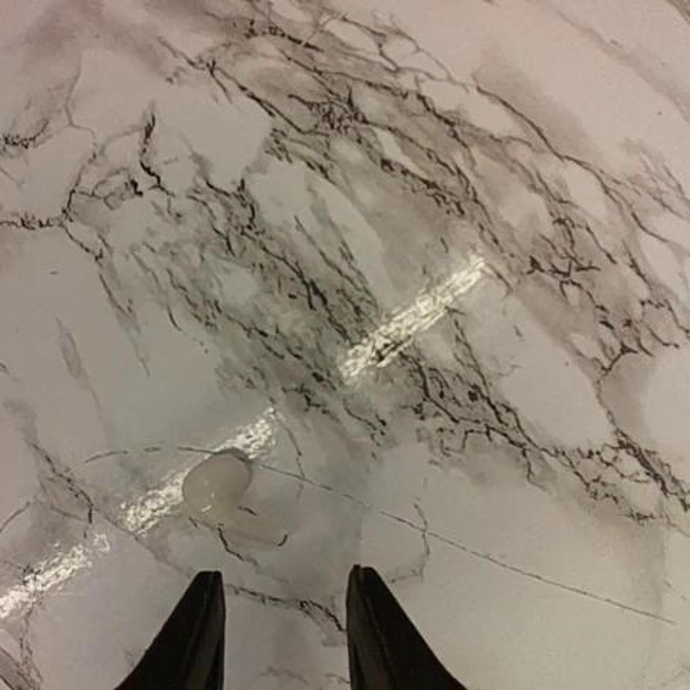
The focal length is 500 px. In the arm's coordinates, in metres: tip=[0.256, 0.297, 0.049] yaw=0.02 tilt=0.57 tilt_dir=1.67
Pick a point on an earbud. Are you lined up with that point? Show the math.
Earbud: pixel (216, 485)
Spot straight below the gripper: (293, 542)
Offset right in the image ≈ -0.022 m
Offset up in the image ≈ 0.016 m
Image right, in the arm's axes = (cos(yaw), sin(yaw)) = (cos(0.02), sin(0.02)) = (1.000, 0.020)
Image up, in the arm's axes = (-sin(yaw), cos(yaw)) = (-0.020, 1.000)
Move = offset right · image right + offset up · image up = -0.022 · (1.000, 0.020) + 0.016 · (-0.020, 1.000) = (-0.022, 0.016) m
Target = tip + move = (0.256, 0.297) + (-0.022, 0.016) = (0.234, 0.313) m
Distance to move = √((-0.022)² + 0.016²) = 0.027 m
Lined up (within 0.02 m)? 0.027 ≥ 0.02, so no
